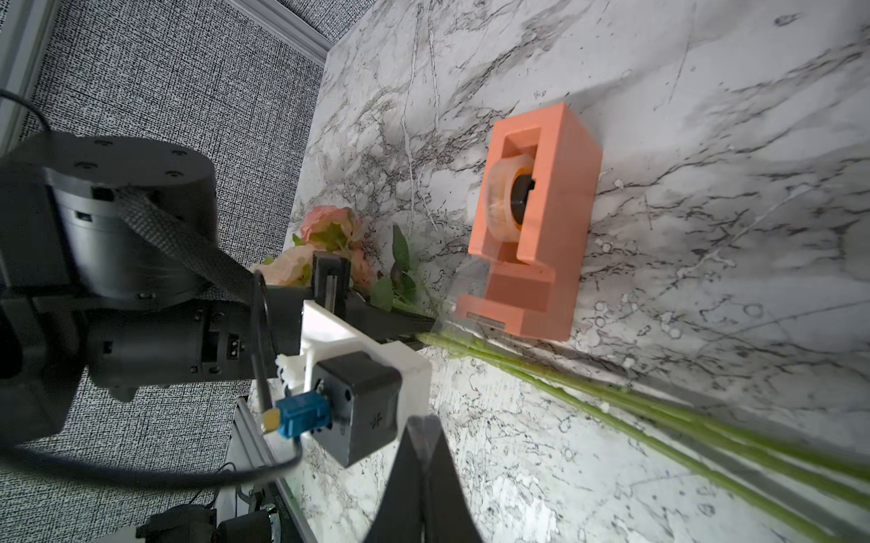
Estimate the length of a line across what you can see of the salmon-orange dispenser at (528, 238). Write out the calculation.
True size ≈ 11.3 cm
Endpoints: (510, 333), (555, 105)
Apparent size = √((555 − 510)² + (333 − 105)²) = 232 px
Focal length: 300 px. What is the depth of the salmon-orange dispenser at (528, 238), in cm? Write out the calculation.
Distance = focal length × true size / apparent size = 300 × 11.3 / 232 = 14.6 cm
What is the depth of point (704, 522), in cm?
13.1
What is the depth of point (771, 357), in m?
0.127
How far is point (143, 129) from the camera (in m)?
0.541
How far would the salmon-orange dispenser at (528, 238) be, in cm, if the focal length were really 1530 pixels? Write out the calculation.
Distance = focal length × true size / apparent size = 1530 × 11.3 / 232 = 74.5 cm
